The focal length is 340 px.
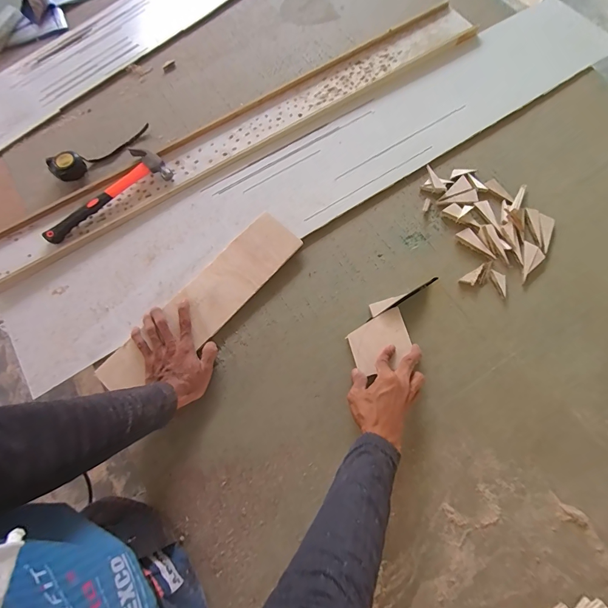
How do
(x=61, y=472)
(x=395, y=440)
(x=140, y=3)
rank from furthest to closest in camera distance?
(x=140, y=3) → (x=395, y=440) → (x=61, y=472)

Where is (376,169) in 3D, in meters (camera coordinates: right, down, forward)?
(0.145, -0.273, 0.680)

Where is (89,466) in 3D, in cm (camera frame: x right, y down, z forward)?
(-24.2, 18.2, 38.5)

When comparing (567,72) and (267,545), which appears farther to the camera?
(567,72)

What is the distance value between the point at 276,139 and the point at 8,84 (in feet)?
2.14

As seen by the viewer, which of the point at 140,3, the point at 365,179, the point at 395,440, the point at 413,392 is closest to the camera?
the point at 395,440

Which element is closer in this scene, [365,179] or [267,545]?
[267,545]

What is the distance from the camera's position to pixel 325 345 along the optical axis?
59.6 centimetres

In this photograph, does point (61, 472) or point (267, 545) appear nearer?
point (61, 472)

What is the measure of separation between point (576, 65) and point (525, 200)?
1.155ft

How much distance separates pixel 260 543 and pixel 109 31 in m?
1.14

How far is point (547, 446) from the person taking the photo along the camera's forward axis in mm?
548

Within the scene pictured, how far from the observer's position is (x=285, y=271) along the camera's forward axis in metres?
0.64

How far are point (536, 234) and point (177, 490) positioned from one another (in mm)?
755

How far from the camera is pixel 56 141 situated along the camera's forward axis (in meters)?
0.71

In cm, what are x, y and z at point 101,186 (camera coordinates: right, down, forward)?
(-40.6, -23.5, 65.6)

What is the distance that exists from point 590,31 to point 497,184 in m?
0.42

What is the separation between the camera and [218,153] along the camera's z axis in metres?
0.69

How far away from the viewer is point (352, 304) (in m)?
0.61

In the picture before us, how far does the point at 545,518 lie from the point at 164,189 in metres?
0.84

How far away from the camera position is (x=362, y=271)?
0.64 m

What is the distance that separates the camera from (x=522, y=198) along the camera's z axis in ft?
2.14

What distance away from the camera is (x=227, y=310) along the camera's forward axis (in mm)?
603
